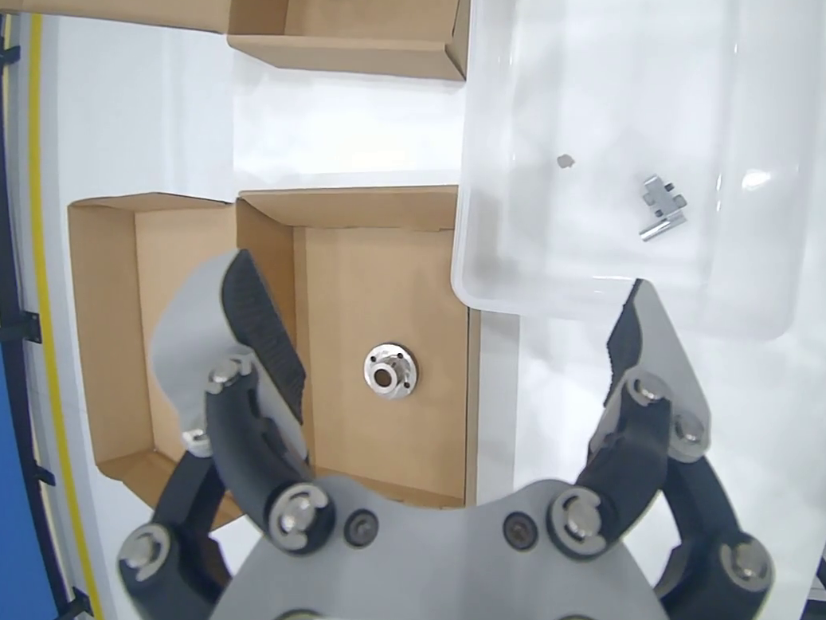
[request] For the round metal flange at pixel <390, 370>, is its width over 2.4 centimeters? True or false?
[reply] true
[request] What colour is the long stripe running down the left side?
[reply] The long stripe on the left is yellow.
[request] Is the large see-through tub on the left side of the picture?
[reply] No, it's on the right.
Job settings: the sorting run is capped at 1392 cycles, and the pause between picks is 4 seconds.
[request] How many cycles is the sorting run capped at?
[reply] The sorting run is capped at 1392 cycles.
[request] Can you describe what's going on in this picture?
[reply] An open two-fingered gripper looks down on a white surface with open cardboard boxes and a translucent plastic tub. A round metal part with holes sits in one box, and a few small greyish pieces lie in the tub.
